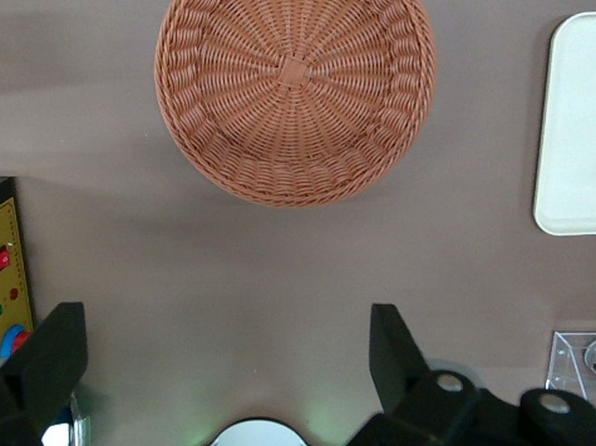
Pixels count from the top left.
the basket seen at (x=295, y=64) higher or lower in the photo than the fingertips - higher
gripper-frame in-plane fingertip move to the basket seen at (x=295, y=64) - 0.045m right / 0.089m up
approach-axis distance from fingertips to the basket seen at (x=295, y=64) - 0.403m
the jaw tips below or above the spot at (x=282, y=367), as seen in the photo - above
